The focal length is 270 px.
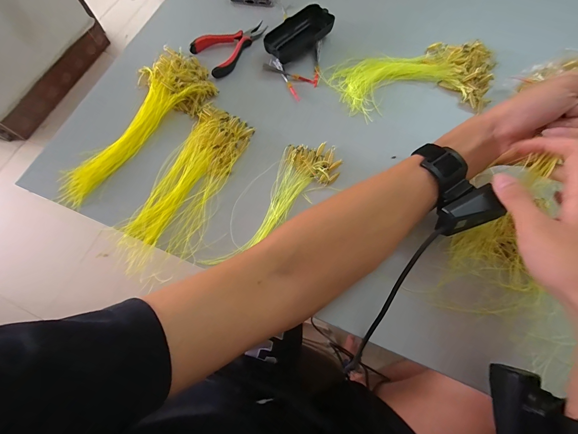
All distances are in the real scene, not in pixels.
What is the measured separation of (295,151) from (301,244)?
0.152 meters

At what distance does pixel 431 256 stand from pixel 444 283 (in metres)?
0.033

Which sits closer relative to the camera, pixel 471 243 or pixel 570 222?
pixel 570 222

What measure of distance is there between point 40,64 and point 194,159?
1.309 meters

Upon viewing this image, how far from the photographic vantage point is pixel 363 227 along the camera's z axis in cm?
25.5

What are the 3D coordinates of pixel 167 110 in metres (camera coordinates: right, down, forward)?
(-0.164, -0.143, 0.365)

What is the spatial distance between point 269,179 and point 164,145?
16.0 centimetres

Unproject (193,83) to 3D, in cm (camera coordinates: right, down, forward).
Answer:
(-13.0, -18.2, 37.1)

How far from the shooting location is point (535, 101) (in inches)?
10.24

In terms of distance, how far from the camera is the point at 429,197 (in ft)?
0.914

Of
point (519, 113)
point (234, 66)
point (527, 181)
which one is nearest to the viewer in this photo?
point (519, 113)

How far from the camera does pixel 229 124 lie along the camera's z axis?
0.361 metres

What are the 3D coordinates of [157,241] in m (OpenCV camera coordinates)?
(-0.154, 0.028, 0.319)

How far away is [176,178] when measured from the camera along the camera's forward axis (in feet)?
1.125

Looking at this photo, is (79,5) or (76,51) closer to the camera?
(79,5)

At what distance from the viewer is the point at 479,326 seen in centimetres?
29.4

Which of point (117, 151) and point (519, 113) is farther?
point (117, 151)

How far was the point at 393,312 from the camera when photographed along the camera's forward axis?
0.324m

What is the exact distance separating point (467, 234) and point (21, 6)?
1430 mm

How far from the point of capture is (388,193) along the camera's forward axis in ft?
0.868

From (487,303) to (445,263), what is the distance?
0.056m

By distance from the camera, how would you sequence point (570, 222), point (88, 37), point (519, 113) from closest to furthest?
point (570, 222) < point (519, 113) < point (88, 37)

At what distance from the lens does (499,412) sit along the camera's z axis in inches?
9.19
